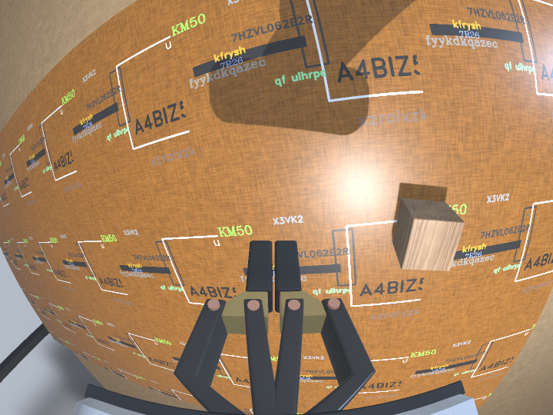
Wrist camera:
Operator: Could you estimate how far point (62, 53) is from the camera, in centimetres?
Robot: 98.8 centimetres.
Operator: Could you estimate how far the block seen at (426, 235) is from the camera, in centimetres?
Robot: 22.0 centimetres.
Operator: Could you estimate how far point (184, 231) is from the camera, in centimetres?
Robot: 35.7 centimetres.
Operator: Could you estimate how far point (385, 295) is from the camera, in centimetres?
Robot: 32.2 centimetres.
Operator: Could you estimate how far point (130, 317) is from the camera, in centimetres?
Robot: 50.1 centimetres.
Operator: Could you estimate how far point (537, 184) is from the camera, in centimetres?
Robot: 21.2 centimetres.
